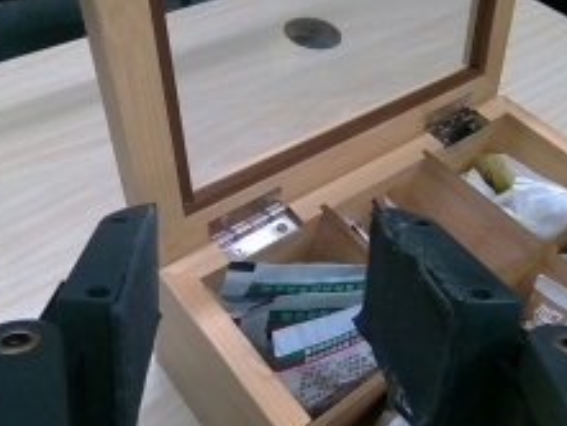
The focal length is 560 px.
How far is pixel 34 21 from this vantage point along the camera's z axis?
146.2 cm

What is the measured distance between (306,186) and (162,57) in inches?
3.75

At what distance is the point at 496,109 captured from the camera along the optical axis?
320 mm

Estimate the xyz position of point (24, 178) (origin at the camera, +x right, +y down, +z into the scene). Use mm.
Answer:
(-158, -21, 323)

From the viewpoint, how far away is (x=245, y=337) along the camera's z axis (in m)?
0.198

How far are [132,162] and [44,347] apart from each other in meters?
0.129

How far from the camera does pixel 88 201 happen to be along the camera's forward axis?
0.321m

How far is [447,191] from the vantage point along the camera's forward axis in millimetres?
282

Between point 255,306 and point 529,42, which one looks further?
point 529,42

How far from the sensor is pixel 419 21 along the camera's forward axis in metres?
0.277

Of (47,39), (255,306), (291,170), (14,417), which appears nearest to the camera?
(14,417)

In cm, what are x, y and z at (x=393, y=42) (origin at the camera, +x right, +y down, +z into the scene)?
(5.1, -8.0, 27.0)

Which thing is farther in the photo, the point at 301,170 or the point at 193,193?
the point at 301,170

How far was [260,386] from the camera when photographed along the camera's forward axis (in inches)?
7.39

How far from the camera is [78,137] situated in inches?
13.95

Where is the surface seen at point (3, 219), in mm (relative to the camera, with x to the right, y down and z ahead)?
(-159, 4, 301)

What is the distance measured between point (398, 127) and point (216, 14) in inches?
4.52

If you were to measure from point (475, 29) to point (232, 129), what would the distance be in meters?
0.154

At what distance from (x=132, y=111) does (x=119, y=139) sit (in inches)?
0.50

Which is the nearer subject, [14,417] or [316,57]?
[14,417]

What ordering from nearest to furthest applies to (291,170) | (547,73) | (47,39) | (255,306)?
(255,306) < (291,170) < (547,73) < (47,39)

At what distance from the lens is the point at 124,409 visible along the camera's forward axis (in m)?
0.075

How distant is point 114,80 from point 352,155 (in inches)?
4.99
